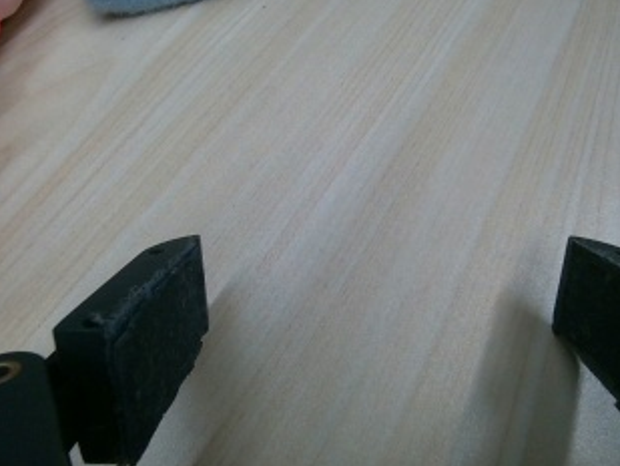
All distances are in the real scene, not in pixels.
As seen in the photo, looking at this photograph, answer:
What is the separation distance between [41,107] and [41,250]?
5.1cm

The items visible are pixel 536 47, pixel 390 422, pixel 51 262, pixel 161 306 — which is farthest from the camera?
pixel 536 47

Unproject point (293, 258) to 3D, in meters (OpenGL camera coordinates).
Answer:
(-0.004, -0.006, -0.114)

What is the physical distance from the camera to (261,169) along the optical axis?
0.416ft

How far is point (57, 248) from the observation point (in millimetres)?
119

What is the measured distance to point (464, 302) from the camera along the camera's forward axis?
4.15 inches

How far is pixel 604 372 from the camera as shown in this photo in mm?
76

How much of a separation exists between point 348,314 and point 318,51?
9.2cm

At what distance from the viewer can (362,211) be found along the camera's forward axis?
0.389 feet

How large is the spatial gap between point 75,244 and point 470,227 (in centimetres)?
10.5

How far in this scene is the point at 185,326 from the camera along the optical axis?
8.3cm

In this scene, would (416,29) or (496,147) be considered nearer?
(496,147)

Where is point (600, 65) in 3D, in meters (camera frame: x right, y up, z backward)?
(0.098, 0.057, -0.139)

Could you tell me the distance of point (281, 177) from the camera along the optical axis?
0.125 metres

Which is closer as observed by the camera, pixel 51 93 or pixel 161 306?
pixel 161 306

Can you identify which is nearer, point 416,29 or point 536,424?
point 536,424

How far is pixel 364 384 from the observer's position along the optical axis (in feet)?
0.322

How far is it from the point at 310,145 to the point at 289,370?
6.5 centimetres

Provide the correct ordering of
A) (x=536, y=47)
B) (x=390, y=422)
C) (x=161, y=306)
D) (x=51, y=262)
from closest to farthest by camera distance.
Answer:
(x=161, y=306)
(x=390, y=422)
(x=51, y=262)
(x=536, y=47)

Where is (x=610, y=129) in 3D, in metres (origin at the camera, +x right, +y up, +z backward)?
(0.093, 0.032, -0.127)

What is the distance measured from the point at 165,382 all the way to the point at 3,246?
0.075 m

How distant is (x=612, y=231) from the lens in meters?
0.111
